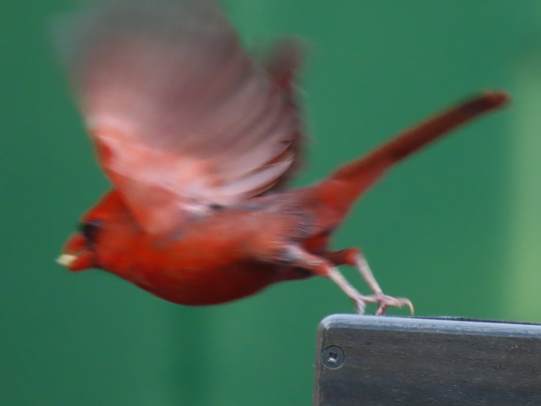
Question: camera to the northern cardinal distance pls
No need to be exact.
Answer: approx. 74 cm

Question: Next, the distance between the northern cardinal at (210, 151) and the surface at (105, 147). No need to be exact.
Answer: approx. 5 cm

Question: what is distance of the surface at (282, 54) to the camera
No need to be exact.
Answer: approx. 75 cm

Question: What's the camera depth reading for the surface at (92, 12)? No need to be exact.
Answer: approx. 70 cm

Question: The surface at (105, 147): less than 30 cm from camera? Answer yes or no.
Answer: no

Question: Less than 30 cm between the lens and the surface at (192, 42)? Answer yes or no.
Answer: no

